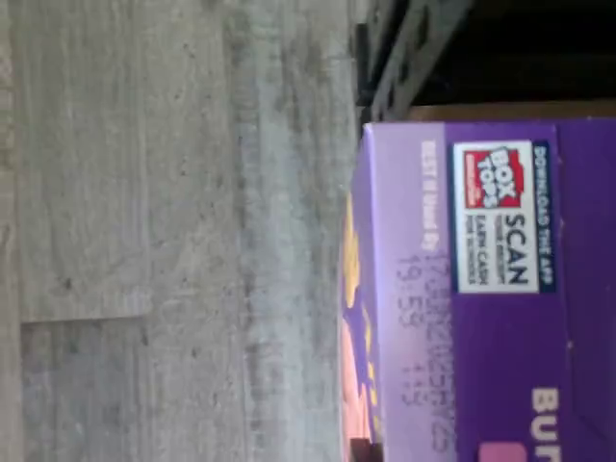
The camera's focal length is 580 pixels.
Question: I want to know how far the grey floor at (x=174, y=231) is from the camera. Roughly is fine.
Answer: Estimated at 15 inches.

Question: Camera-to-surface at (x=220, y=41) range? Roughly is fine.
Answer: Maybe 16 inches.

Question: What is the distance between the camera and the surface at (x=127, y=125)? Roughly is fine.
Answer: It's about 15 inches away.

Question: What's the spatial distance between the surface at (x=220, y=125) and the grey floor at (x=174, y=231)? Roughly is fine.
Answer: 3 inches

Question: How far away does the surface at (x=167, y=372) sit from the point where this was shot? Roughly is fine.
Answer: About 15 inches.

